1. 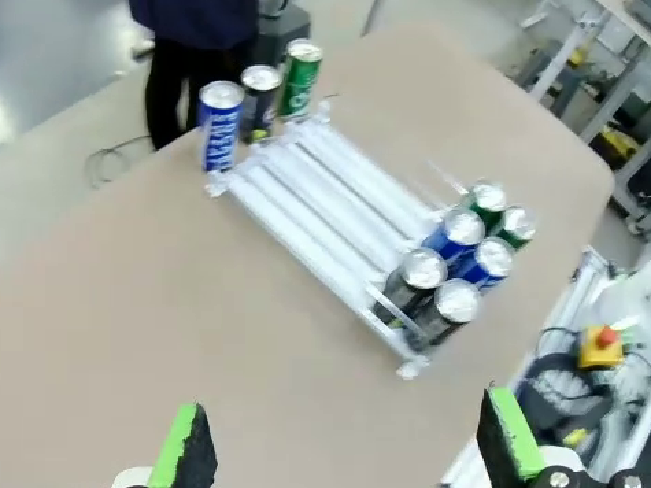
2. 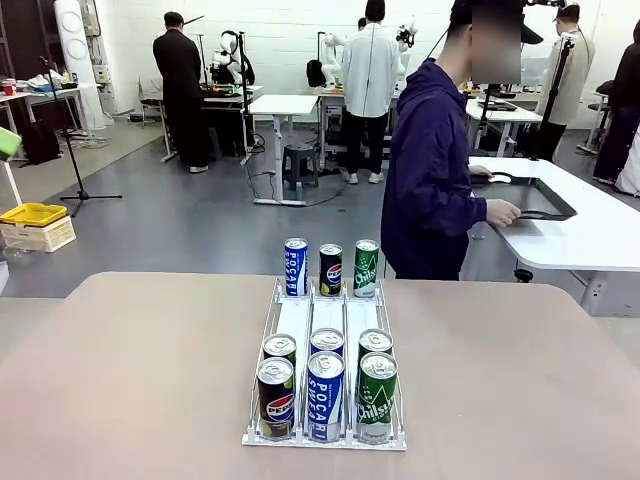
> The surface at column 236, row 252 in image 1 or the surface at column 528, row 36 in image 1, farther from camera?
the surface at column 528, row 36 in image 1
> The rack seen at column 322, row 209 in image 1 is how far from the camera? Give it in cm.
70.4cm
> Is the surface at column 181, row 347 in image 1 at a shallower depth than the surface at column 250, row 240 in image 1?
yes
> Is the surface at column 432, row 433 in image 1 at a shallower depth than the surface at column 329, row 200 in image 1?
yes
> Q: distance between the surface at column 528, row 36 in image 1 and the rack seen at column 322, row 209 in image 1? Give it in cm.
310.7cm
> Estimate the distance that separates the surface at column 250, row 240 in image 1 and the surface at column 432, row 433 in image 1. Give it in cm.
34.6cm
